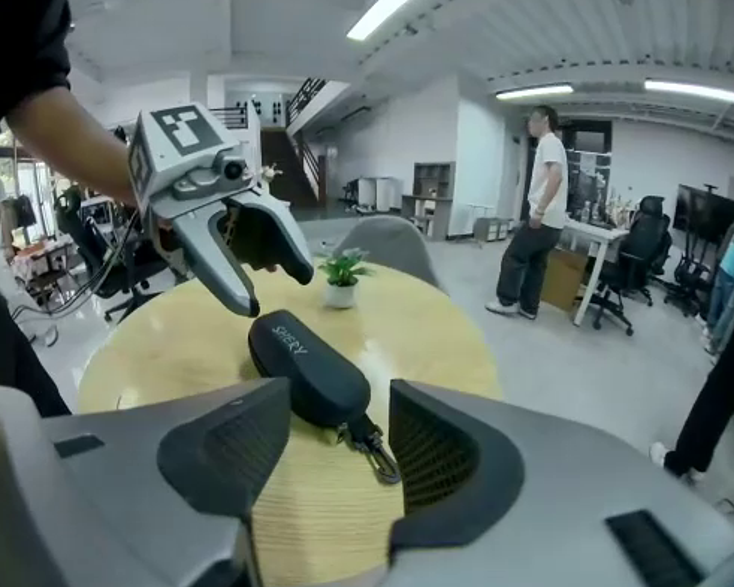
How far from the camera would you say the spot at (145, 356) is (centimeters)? Around 22.6 cm.
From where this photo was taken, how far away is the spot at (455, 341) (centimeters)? It's 31.2 cm away.
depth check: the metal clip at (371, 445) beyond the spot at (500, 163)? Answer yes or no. no
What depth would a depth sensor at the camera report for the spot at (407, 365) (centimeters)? 26.9 cm from the camera.
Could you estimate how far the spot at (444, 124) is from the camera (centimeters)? Somewhere near 322.6 cm.
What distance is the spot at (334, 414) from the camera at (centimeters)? I'd say 17.3 cm.
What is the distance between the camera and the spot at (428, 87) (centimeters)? Depth: 312.0 cm.
